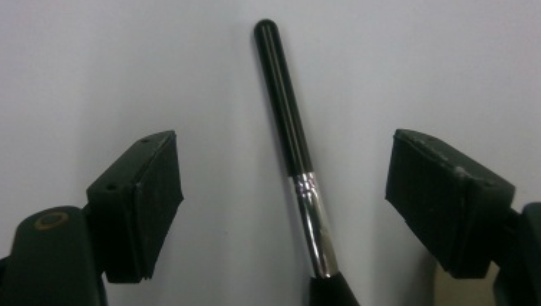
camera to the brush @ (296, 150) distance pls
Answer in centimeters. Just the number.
14.1
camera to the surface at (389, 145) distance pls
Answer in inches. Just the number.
6.1
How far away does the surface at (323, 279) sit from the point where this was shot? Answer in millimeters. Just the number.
135
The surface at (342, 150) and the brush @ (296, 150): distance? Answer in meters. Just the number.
0.026
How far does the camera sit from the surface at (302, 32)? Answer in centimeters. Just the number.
15.6
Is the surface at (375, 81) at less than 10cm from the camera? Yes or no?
no
